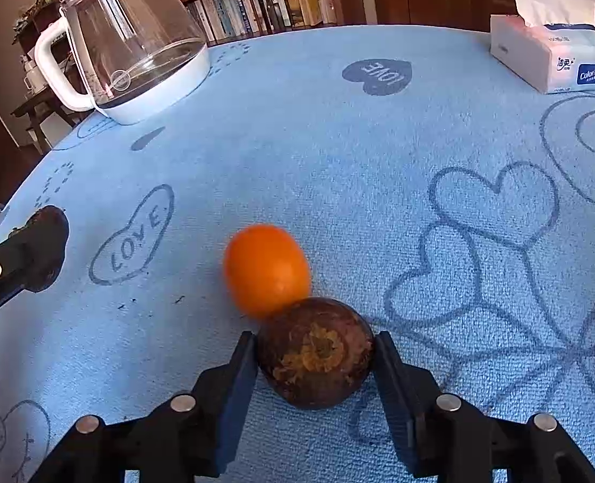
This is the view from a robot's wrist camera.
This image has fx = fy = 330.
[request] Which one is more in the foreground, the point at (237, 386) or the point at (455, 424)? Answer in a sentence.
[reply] When the point at (237, 386) and the point at (455, 424) are compared by distance to the camera, the closer is the point at (455, 424).
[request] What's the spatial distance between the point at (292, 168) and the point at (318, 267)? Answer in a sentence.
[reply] The actual distance between the point at (292, 168) and the point at (318, 267) is close to 74 millimetres.
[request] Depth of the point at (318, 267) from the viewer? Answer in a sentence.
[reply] From where the picture was taken, the point at (318, 267) is about 152 millimetres away.
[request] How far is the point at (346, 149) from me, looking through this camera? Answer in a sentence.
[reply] The point at (346, 149) is at a depth of 197 millimetres.
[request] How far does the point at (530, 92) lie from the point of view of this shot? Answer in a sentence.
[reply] Relative to the camera, the point at (530, 92) sits at a depth of 198 millimetres.
